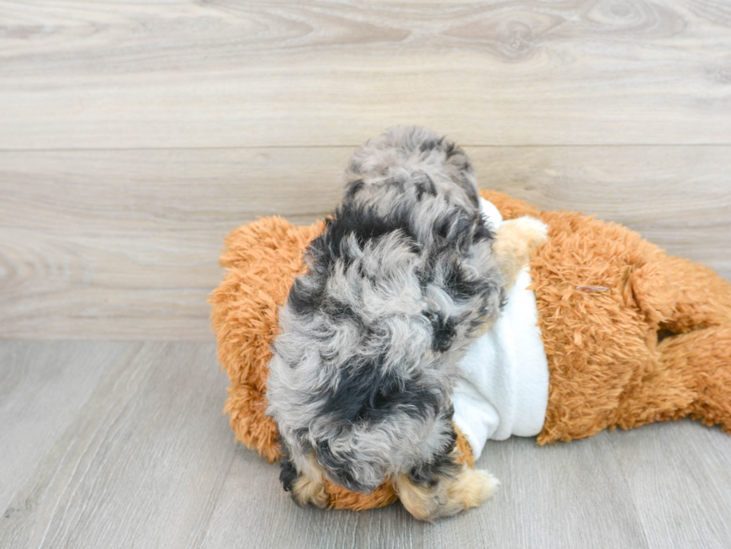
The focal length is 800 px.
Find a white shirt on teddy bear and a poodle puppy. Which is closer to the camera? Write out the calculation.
White shirt on teddy bear: pixel (505, 370), depth ≈ 63.2 cm
Poodle puppy: pixel (391, 326), depth ≈ 53.8 cm
Compare the depths: 53.8 < 63.2
Answer: poodle puppy
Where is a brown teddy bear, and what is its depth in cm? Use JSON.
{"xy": [585, 334], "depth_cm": 63.6}
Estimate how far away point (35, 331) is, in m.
0.866
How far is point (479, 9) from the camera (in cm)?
71.3
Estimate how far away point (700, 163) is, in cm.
75.3
